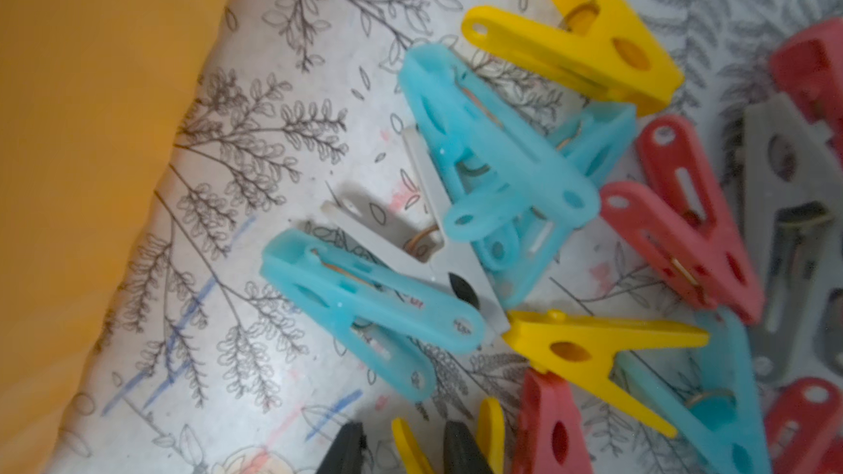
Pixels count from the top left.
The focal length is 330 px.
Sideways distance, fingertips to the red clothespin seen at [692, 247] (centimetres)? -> 7.1 to the right
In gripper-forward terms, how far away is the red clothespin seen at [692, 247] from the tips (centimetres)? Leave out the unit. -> 1.0
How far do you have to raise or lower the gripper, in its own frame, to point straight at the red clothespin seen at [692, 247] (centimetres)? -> 5.4 up
